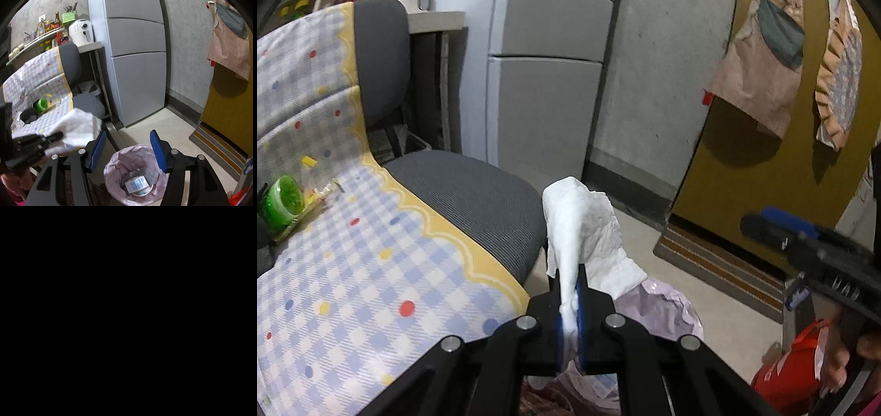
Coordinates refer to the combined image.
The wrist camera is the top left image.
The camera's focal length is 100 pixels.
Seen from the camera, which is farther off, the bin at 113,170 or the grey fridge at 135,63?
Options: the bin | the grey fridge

the grey fridge

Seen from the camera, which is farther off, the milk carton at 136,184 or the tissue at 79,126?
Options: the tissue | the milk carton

the milk carton

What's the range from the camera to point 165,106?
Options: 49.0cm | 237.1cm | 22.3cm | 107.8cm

107.8cm

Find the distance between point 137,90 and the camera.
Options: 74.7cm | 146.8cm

74.7cm

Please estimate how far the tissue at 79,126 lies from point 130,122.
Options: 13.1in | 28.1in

28.1in

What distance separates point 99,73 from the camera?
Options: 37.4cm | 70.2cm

70.2cm

